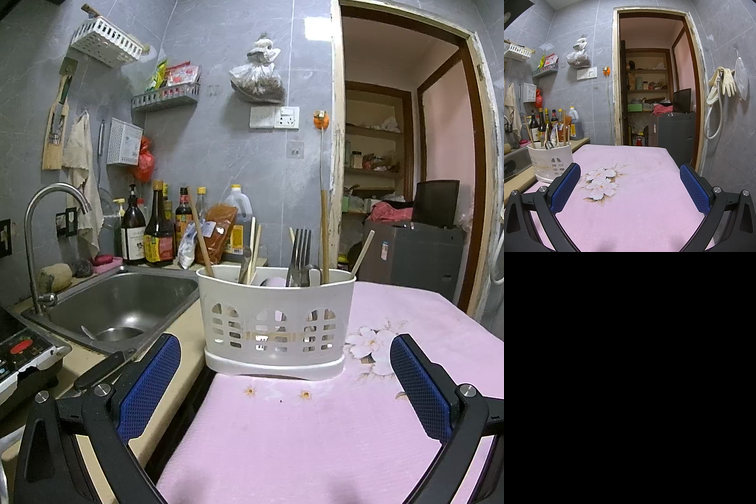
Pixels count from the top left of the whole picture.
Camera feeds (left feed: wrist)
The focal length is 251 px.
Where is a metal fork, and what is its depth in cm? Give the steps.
Pixel: (302, 254)
Edges: (297, 286), (303, 229)
Apparent size = sqrt((303 - 297)^2 + (286 - 229)^2) = 57 px
Physical size ≈ 6.2 cm
Distance from the camera = focal length * physical size / apparent size = 251 * 6.2 / 57 = 27.3 cm
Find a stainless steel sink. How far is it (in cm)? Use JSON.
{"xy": [117, 303], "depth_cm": 61.5}
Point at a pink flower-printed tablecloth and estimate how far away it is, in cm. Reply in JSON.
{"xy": [322, 438], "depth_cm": 19.8}
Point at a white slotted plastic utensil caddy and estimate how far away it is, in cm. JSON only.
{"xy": [277, 324], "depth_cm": 27.0}
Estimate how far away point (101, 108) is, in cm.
53.4
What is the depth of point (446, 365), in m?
0.296
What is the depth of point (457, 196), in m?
1.132
